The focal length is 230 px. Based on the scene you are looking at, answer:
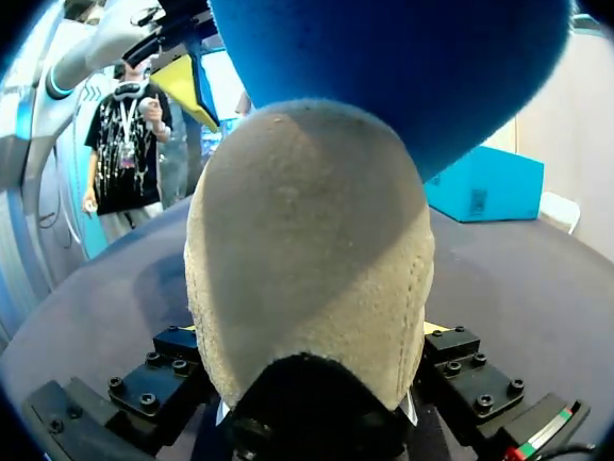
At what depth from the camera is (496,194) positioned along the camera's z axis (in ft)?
0.994

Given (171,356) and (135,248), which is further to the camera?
(135,248)

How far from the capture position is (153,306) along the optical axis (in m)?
0.162

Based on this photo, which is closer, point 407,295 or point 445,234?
point 407,295

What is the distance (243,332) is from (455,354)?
2.99 inches

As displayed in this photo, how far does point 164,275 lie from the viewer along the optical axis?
0.701 ft

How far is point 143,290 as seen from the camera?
0.604ft

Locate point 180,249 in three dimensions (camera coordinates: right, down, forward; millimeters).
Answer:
(-177, 26, 277)

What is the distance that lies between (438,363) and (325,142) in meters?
0.082

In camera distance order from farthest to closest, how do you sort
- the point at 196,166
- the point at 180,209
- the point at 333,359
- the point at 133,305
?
the point at 196,166
the point at 180,209
the point at 133,305
the point at 333,359

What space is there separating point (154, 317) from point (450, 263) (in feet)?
0.970

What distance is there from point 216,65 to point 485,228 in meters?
2.080

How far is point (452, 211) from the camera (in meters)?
0.343

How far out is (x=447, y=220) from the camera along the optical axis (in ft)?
1.100

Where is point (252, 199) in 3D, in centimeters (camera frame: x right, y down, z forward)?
(-1.3, -0.8, 5.3)

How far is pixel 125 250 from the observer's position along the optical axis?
0.278 m

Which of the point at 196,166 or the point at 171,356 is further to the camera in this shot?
the point at 196,166

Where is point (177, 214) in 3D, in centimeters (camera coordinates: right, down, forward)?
(-30.5, -3.9, 46.2)

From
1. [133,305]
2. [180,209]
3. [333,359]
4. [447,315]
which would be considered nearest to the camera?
[333,359]

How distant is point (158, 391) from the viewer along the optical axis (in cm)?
4.3

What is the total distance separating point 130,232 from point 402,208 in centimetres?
50.1

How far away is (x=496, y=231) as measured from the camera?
0.910ft
